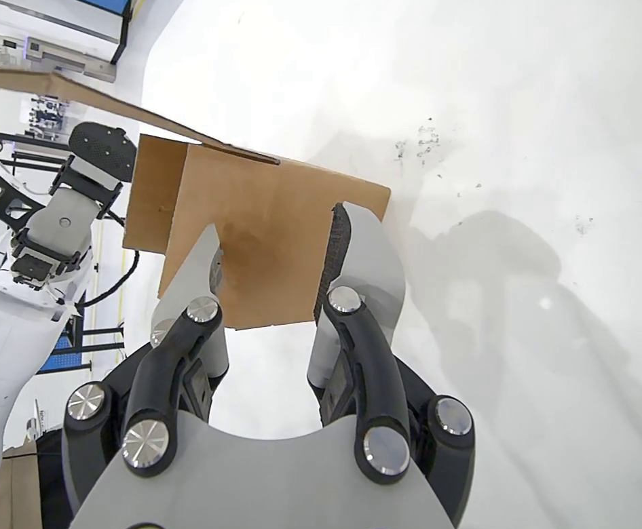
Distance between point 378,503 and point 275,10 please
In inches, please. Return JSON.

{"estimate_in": 13.2}

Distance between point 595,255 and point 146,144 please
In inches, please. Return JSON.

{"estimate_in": 7.9}

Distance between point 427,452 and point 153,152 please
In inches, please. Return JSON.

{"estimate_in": 6.8}

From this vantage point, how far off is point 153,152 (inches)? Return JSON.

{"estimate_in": 6.3}

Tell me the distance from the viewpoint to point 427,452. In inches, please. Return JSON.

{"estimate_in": 2.9}

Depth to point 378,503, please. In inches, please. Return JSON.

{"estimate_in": 2.2}

